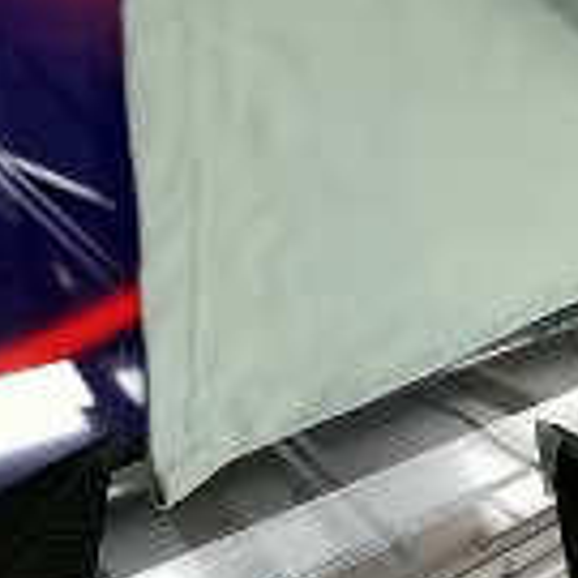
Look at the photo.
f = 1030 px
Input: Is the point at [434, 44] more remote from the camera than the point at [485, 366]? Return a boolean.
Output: false
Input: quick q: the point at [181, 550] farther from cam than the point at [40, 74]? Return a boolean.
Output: true
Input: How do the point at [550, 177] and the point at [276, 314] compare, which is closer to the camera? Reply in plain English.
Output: I'd say the point at [276, 314].
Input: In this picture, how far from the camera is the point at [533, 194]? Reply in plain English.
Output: Estimated at 35.3cm.
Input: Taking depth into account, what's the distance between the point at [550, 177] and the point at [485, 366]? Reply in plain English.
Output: Somewhere around 8.0cm.
